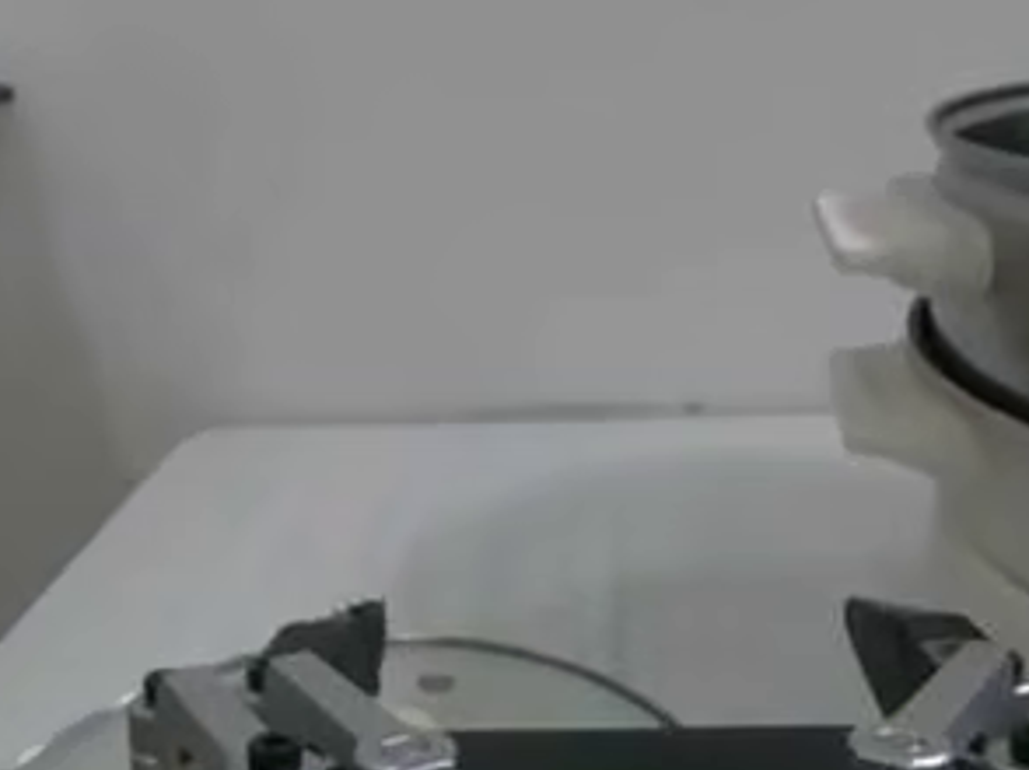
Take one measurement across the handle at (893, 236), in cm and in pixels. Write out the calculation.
True size ≈ 4.7 cm
Endpoints: (824, 236), (988, 236)
Size in the image = 988 - 824 = 164 px
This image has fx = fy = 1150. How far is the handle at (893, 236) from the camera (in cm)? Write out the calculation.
Depth = focal length * true size / size in the image = 1150 * 4.7 / 164 = 33.0 cm
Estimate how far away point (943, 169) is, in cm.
35.7
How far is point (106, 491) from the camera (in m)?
0.771
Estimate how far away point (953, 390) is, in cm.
35.2
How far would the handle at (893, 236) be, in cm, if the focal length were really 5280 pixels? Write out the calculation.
Depth = focal length * true size / size in the image = 5280 * 4.7 / 164 = 151.3 cm
